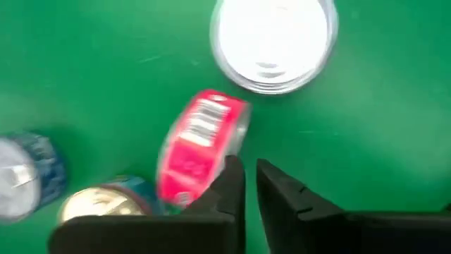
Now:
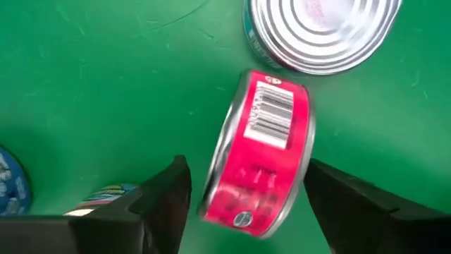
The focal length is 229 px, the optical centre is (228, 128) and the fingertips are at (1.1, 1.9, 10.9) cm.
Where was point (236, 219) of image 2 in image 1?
[179, 197]
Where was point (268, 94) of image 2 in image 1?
[205, 108]
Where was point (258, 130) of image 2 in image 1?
[190, 133]
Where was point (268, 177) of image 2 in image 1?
[198, 167]
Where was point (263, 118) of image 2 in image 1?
[197, 125]
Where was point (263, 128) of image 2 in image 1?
[194, 132]
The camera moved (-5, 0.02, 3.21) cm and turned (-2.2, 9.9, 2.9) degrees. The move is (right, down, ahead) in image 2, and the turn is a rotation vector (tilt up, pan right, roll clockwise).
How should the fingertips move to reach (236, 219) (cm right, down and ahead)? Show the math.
Match in image 1: (179, 197)
Lens distortion: small
With the camera's turn undone = (179, 197) rotated by (2.2, -9.9, -2.9) degrees = (140, 194)
Disparity in x = 140 - 236 = -96 px
Pixels from centre = 140 - 228 = -88 px
Depth = (focal length · move right - pixels from centre · move ahead) / disparity = (229 · (-5) - (-88) · 3.21) / (-96) = (-1145 - (-282.48)) / (-96) = -862.52 / (-96) = 9.0 cm
Right of the camera = (x - centre x) · depth / focal length = (236 - 228) · 9.0 / 229 = 0.3 cm
Down from the camera = (y - centre y) · depth / focal length = (219 - 128) · 9.0 / 229 = 3.6 cm
From the fingertips = (right, down, depth) - fingertips = (0.3, 3.6, 9.0) - (1.1, 1.9, 10.9) = (-0.8, 1.7, -1.9) cm
If I closed now, would that point be between the fingertips? yes
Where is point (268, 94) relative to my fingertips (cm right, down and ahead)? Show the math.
Match in image 1: (205, 108)
Lens distortion: small
With the camera's turn undone = (205, 108) rotated by (2.2, -9.9, -2.9) degrees = (162, 101)
Disparity in x = 162 - 268 = -106 px
Pixels from centre = 162 - 228 = -66 px
Depth = (focal length · move right - pixels from centre · move ahead) / disparity = (229 · (-5) - (-66) · 3.21) / (-106) = (-1145 - (-211.86)) / (-106) = -933.14 / (-106) = 8.8 cm
Right of the camera = (x - centre x) · depth / focal length = (268 - 228) · 8.8 / 229 = 1.5 cm
Down from the camera = (y - centre y) · depth / focal length = (94 - 128) · 8.8 / 229 = -1.3 cm
From the fingertips = (right, down, depth) - fingertips = (1.5, -1.3, 8.8) - (1.1, 1.9, 10.9) = (0.4, -3.2, -2.1) cm
If I closed now, would that point be between the fingertips? no
